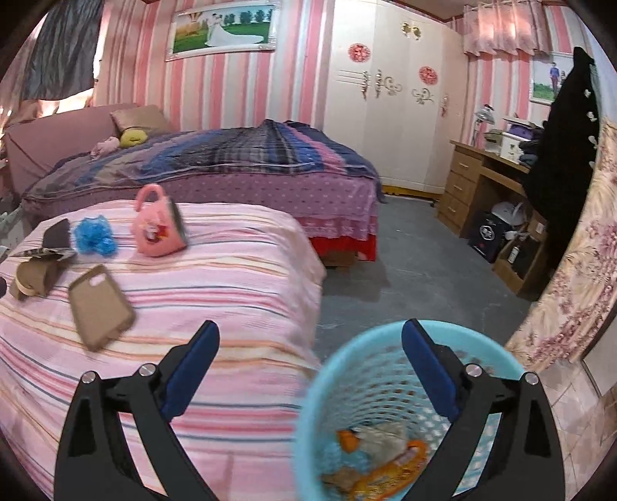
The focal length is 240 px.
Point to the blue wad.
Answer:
(95, 234)

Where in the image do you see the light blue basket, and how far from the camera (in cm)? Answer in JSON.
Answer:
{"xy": [346, 353], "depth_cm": 18.7}

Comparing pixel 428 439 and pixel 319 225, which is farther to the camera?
pixel 319 225

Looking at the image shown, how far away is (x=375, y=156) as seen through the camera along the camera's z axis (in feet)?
7.082

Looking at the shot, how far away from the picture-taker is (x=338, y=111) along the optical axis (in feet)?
6.206

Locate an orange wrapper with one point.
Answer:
(385,473)

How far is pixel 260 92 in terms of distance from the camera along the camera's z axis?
221.4cm

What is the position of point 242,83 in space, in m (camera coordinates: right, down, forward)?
(-0.760, -1.921, 2.124)

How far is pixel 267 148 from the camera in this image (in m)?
0.913

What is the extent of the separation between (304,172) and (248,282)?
655 mm

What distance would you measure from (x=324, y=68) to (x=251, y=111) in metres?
0.990

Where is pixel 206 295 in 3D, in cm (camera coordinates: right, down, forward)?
(-10.9, 4.6, 23.4)

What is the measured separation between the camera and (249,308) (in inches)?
9.01

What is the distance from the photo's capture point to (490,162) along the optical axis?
1.300 meters

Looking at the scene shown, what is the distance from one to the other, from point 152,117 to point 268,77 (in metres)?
1.407

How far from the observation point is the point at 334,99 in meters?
1.829

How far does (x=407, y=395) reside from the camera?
26.8 cm

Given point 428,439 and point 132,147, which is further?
point 132,147

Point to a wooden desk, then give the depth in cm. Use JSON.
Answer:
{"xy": [482, 181], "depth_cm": 139.4}

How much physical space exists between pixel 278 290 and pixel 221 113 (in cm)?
279.1

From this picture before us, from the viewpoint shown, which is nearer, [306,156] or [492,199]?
[306,156]

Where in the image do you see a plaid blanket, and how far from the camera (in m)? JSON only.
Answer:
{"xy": [231, 154], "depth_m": 0.850}

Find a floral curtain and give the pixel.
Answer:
(570,278)
